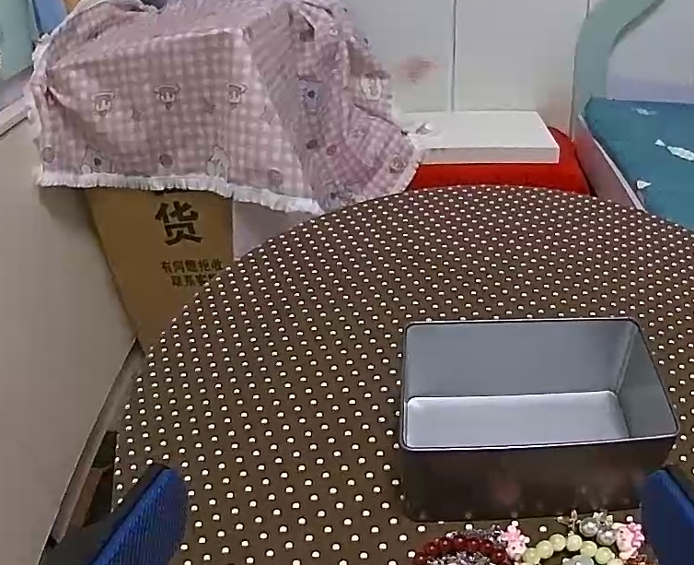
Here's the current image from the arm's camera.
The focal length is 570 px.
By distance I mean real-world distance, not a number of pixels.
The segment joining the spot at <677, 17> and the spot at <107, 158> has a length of 162 cm.
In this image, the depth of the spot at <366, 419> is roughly 36 cm.
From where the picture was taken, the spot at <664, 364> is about 37 cm away.
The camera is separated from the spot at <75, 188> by 115 cm.
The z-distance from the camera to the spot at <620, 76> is 153 cm.
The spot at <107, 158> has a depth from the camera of 109 cm.
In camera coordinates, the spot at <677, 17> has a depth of 138 cm.
